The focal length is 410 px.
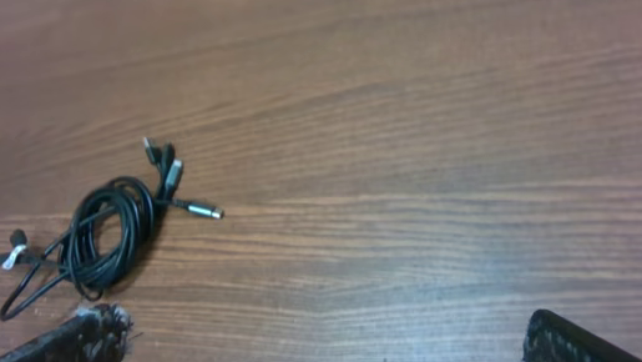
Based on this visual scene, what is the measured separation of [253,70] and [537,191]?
0.30m

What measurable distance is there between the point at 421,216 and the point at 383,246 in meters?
0.04

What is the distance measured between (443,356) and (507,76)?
0.770 ft

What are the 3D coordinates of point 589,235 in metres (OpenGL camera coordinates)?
(0.177, -0.036, -0.262)

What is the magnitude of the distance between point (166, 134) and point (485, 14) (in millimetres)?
342

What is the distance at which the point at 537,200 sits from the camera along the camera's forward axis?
28.2 centimetres

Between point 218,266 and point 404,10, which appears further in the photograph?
point 404,10

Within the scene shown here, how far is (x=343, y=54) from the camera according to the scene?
41.2 centimetres

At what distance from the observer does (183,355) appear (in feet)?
0.98

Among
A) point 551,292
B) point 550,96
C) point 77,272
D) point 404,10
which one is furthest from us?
point 404,10

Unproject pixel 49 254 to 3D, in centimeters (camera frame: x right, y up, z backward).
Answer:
(-24.1, -6.5, -36.3)

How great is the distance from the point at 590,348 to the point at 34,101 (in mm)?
635

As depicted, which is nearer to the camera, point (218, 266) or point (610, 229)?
point (610, 229)

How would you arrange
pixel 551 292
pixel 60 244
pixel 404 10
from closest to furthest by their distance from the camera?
1. pixel 551 292
2. pixel 60 244
3. pixel 404 10

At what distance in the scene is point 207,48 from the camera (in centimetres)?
48.3

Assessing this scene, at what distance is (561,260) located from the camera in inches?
10.20

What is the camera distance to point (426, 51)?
1.254 feet

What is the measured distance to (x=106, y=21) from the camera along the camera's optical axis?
22.94 inches

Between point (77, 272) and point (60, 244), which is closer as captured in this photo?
point (77, 272)

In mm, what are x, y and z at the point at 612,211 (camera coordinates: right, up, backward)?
(196, -20, -264)

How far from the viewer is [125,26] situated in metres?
0.56

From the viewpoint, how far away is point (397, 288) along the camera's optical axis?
0.28 metres

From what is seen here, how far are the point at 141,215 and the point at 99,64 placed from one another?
11.47 inches
